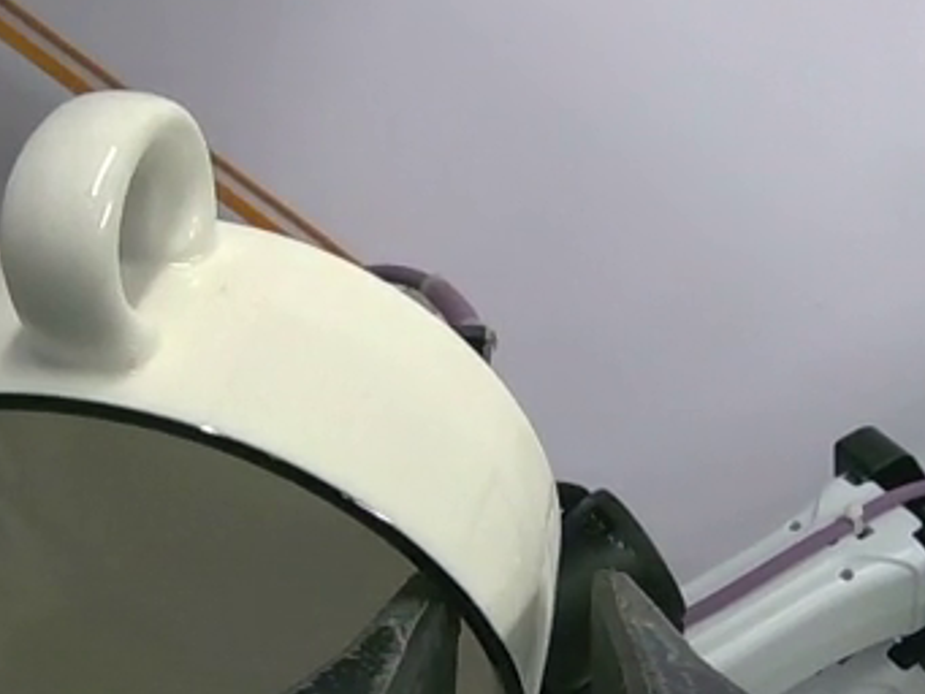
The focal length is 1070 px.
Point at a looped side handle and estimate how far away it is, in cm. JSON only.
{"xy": [112, 196], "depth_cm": 11.1}
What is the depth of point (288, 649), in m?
0.178
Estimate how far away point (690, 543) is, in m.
0.845
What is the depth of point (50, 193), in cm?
10.8
